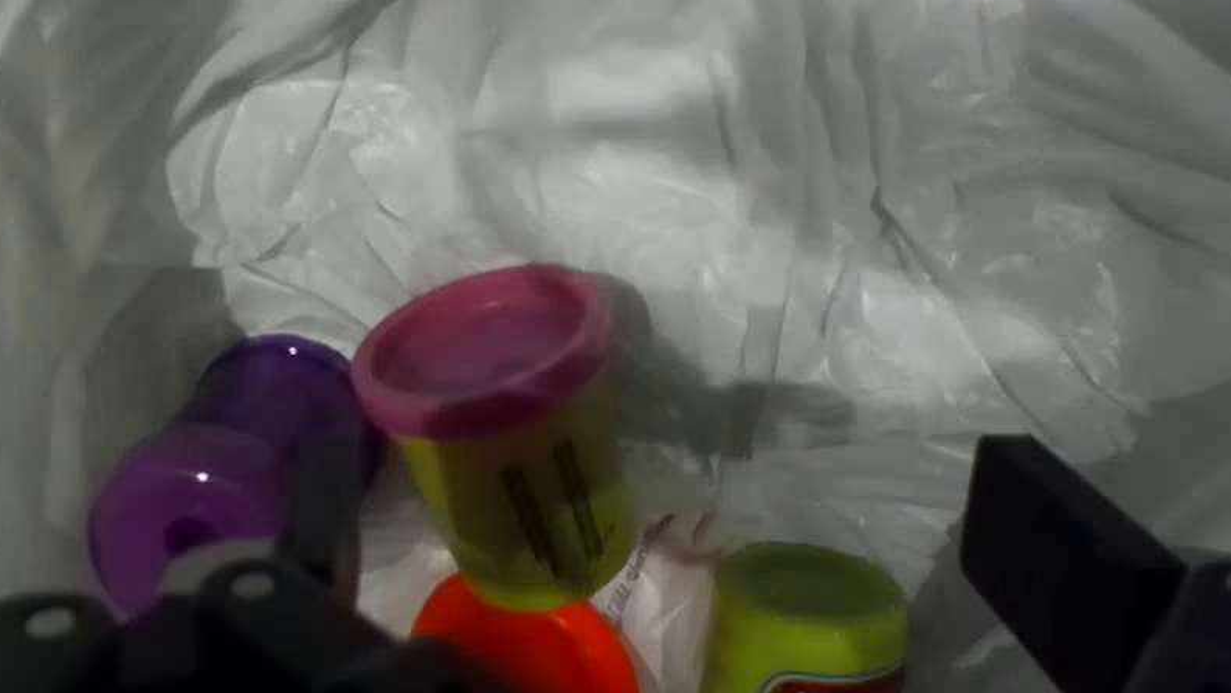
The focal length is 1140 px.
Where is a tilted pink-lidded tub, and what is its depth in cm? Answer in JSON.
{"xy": [526, 450], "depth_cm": 19.8}
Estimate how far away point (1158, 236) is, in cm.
20.6
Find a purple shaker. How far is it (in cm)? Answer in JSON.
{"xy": [177, 479], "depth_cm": 20.5}
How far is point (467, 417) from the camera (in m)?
0.196
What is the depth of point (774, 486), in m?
0.241
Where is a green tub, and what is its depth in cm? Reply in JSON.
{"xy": [805, 634], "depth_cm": 21.8}
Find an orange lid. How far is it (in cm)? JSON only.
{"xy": [563, 665], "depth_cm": 24.1}
